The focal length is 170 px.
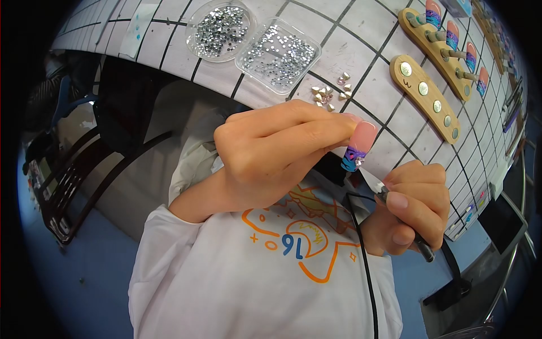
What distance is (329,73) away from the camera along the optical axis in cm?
10.6

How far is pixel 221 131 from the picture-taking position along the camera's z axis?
0.087m

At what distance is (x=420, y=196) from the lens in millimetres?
72

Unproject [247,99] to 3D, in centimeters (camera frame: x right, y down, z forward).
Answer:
(-2.7, -5.6, 11.7)

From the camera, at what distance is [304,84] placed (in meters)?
0.111

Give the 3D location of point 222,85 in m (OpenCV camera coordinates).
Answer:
(-0.046, -0.067, 0.111)

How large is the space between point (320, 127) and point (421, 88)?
4.11 inches

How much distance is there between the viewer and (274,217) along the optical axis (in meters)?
0.228

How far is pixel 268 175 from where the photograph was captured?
0.279ft

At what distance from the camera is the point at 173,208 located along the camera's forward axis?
231 millimetres

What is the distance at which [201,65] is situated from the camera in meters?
0.102

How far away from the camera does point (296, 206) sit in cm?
26.8

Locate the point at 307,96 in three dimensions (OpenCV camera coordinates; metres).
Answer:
(0.016, -0.057, 0.115)
